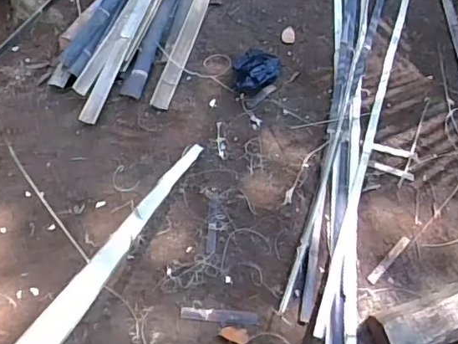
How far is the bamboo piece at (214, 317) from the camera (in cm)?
146.0
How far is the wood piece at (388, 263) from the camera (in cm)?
159.3
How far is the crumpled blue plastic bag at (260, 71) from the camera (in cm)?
196.4
